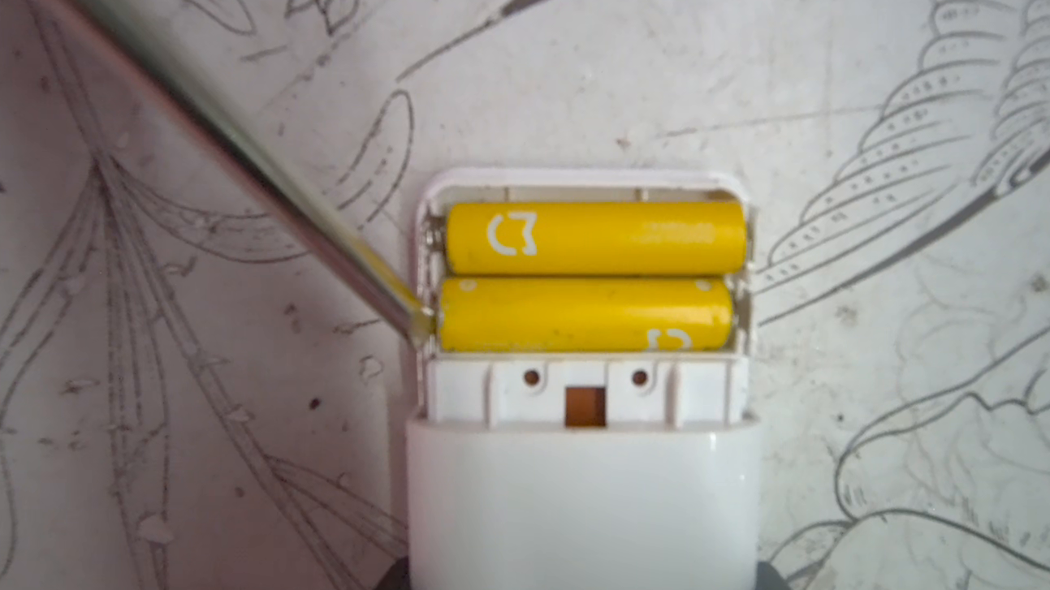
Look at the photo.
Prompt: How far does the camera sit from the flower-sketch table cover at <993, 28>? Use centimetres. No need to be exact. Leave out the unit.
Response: 9

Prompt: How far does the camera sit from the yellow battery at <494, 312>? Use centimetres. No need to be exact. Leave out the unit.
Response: 8

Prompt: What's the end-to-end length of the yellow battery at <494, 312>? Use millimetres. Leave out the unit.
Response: 43

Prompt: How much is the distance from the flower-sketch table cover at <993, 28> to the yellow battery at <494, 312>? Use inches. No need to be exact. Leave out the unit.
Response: 4

